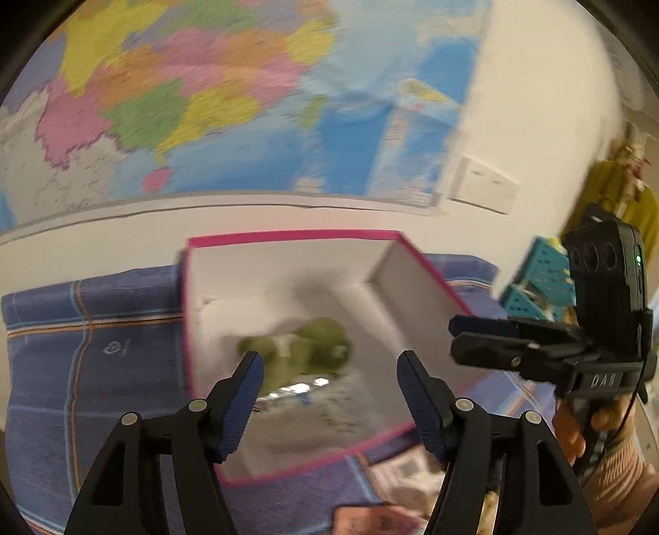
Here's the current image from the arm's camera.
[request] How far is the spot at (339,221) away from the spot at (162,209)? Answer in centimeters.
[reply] Approx. 24.0cm.
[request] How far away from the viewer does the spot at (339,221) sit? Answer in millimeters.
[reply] Approx. 358mm.
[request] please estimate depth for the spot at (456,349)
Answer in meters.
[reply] Approx. 0.128m.
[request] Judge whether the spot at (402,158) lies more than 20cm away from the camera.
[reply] Yes.
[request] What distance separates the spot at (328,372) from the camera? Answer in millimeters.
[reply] Approx. 260mm.
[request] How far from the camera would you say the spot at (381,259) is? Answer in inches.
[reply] Approx. 15.7in.
